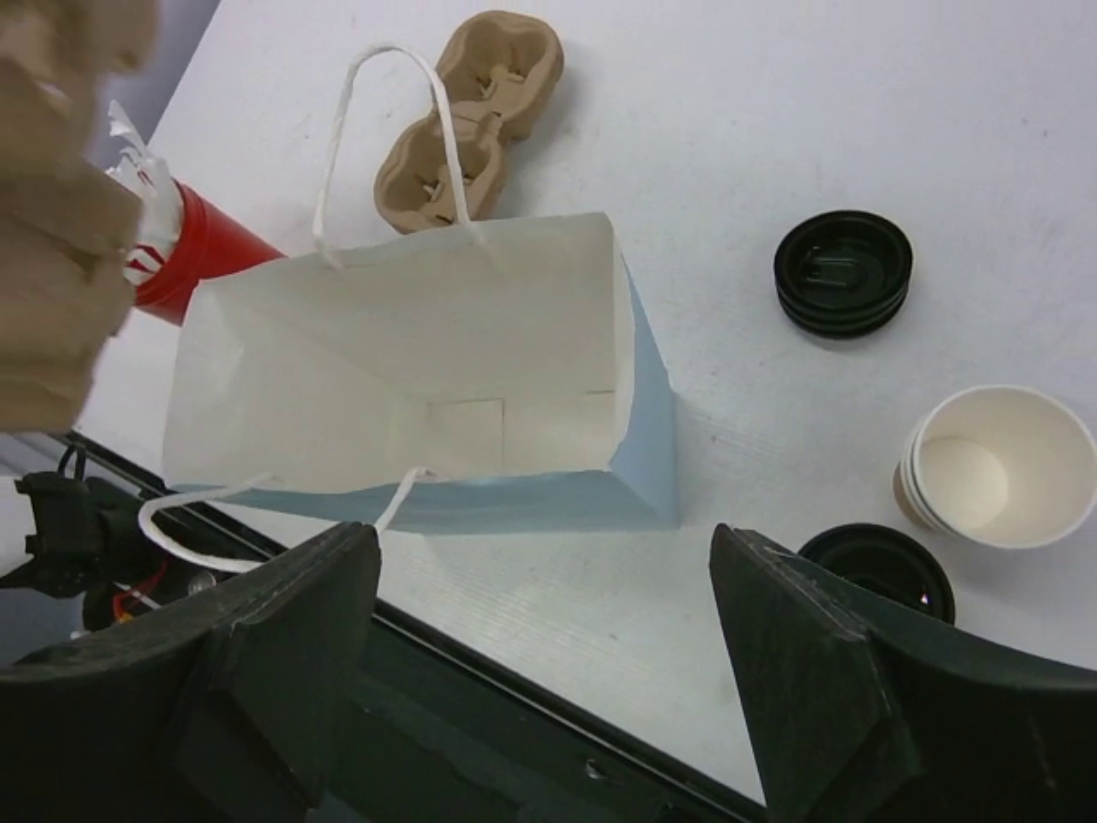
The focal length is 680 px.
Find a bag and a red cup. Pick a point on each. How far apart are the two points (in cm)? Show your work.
Bag: pixel (482, 352), depth ~ 44.7 cm
Red cup: pixel (215, 247), depth ~ 53.3 cm
Offset across the image ~ 23.9 cm
Depth offset = 53.3 - 44.7 = 8.6 cm
Distance = sqrt(offset across the image**2 + depth offset**2) = sqrt(23.9**2 + 8.6**2) = 25.4 cm
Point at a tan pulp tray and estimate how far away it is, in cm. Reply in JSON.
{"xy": [501, 67], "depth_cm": 60.3}
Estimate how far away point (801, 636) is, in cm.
9.3
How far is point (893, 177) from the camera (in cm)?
51.9
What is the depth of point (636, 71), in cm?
60.1
